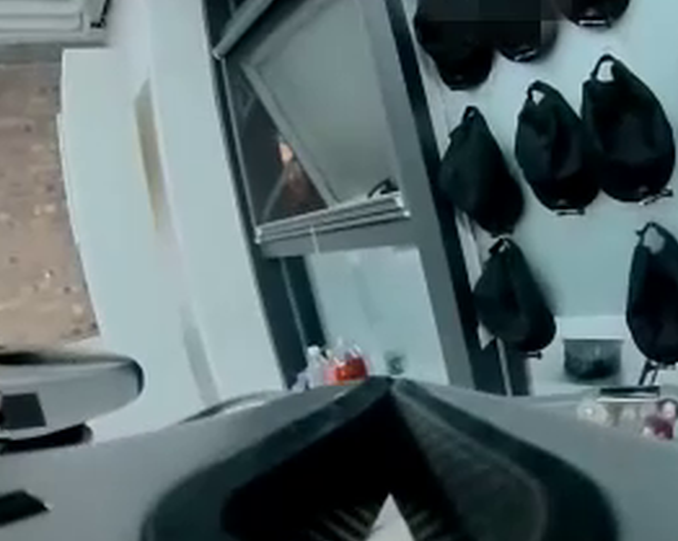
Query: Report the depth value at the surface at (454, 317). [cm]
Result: 84.5 cm.
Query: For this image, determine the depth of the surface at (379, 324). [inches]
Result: 58.8 in.
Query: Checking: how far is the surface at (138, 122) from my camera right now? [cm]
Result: 132.5 cm.
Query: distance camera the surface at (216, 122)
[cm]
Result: 148.8 cm.
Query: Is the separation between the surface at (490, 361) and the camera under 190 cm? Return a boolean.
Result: True
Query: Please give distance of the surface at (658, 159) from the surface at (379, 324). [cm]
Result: 114.1 cm.
